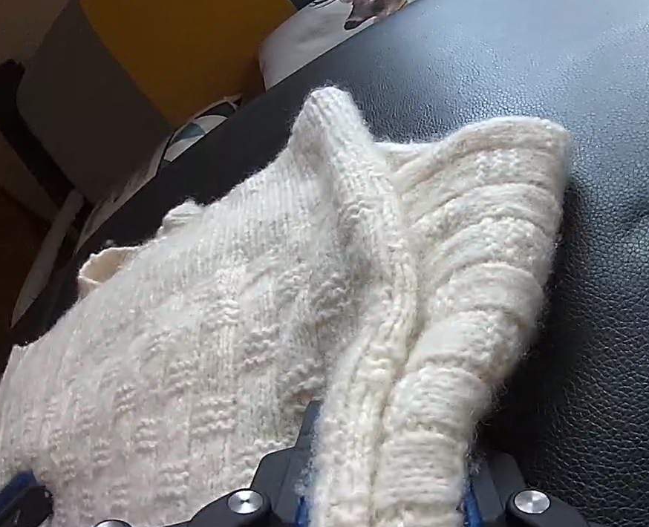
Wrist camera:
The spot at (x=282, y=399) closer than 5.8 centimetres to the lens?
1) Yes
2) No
2
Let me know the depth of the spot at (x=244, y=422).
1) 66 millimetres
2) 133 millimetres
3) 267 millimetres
2
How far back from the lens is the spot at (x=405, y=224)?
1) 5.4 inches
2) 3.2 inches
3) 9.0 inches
1
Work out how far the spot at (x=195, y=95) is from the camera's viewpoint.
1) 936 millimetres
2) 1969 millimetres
1
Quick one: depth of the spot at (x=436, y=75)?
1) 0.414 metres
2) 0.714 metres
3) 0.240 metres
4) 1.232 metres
3
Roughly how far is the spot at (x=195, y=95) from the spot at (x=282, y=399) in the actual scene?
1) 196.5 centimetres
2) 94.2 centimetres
2
